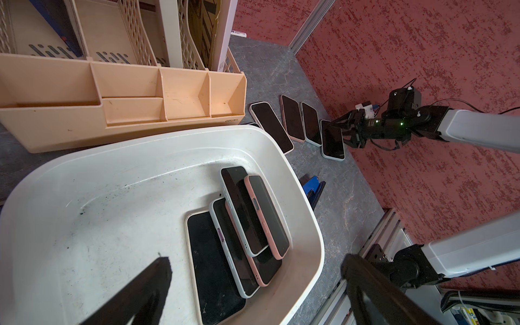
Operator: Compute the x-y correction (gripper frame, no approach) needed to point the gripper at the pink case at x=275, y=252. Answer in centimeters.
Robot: right 2.9 cm, down 18.0 cm
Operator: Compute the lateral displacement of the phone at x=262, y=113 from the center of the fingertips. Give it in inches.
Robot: right 0.5 in
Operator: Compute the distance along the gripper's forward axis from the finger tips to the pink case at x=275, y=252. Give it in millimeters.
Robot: 148 mm
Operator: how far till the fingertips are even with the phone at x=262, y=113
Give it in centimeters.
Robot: 43.2 cm
